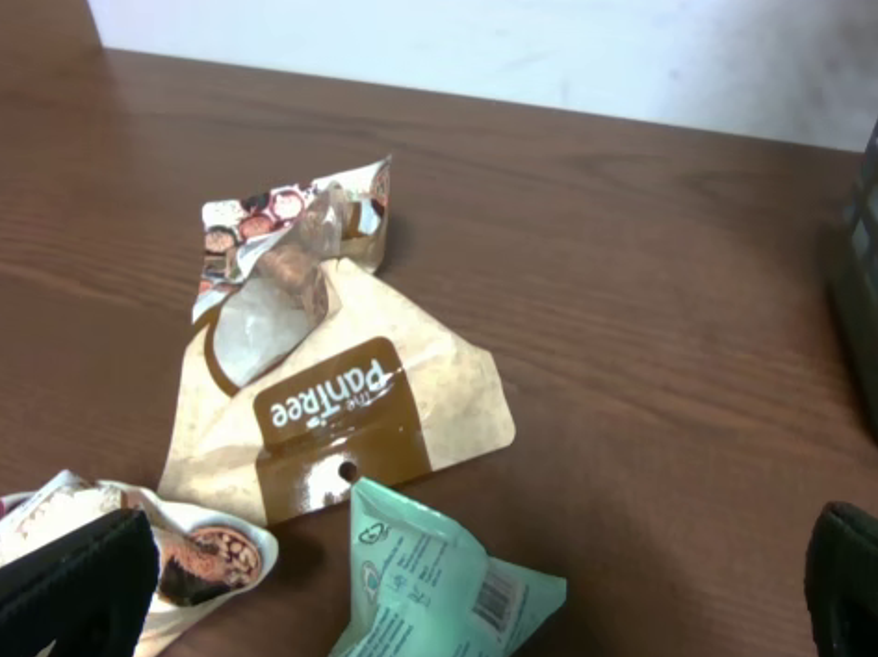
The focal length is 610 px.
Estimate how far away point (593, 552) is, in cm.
24.3
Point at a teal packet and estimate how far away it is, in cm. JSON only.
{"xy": [450, 607], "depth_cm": 18.4}
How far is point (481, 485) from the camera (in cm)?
26.5
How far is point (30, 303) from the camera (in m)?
0.34
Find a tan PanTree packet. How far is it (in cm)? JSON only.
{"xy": [338, 390], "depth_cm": 26.3}
